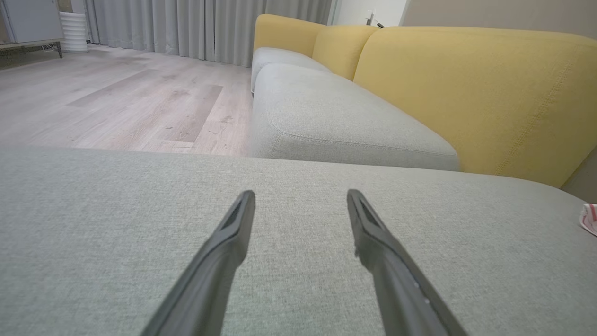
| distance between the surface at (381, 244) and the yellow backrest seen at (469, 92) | 81.6 cm |
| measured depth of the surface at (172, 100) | 153.5 cm |
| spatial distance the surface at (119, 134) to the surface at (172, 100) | 58.4 cm |
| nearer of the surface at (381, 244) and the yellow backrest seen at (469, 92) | the surface at (381, 244) |
